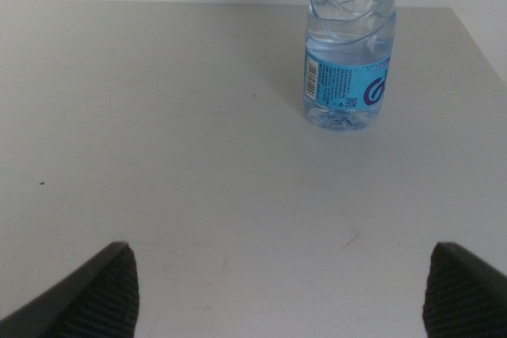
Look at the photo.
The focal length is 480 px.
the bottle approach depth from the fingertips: 0.242 m
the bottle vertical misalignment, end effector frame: up by 0.039 m
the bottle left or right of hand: right
